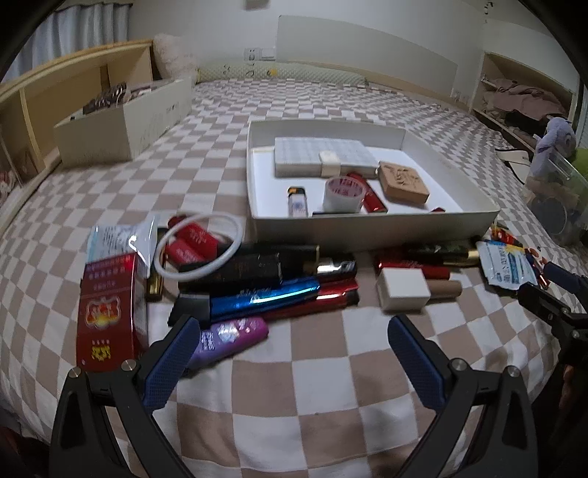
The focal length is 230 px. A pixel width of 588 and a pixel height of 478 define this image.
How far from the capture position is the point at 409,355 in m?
0.081

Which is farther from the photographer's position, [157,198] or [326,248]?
[157,198]

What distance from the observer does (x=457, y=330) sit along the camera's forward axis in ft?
0.482

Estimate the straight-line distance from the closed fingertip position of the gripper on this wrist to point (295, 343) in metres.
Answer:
0.033

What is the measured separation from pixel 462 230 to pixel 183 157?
1.385 feet

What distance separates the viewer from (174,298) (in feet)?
0.522

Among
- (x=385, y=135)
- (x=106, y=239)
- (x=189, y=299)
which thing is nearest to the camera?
(x=189, y=299)

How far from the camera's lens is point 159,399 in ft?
0.201

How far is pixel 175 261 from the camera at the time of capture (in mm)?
176

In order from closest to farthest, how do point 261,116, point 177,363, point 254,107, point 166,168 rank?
point 177,363
point 166,168
point 261,116
point 254,107

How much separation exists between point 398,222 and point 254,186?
179 mm

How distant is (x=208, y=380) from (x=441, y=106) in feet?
4.945

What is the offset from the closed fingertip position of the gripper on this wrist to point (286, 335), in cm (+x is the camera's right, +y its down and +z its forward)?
(-0.3, 2.4, 2.1)

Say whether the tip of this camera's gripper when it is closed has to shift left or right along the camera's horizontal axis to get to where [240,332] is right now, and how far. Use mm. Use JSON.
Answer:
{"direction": "left", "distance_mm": 34}

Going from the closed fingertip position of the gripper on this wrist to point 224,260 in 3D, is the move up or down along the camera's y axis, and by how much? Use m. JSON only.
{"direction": "up", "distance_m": 0.029}

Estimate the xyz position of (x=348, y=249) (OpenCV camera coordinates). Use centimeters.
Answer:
(4.9, -0.2, 19.4)

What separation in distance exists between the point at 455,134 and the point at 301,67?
0.812 metres

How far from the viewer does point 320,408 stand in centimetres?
11.5

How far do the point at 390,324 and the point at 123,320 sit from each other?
0.158 metres

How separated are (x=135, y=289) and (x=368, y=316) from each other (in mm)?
172

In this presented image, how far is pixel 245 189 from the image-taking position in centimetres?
26.8

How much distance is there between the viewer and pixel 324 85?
32.51 inches

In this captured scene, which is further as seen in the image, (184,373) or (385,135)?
(385,135)

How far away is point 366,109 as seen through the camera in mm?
592

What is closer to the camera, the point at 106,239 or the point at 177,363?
the point at 177,363

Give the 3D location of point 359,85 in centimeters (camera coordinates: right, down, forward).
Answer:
(33.8, -82.4, 85.5)

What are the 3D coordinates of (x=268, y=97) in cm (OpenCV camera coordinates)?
(-7.6, -51.3, 62.2)
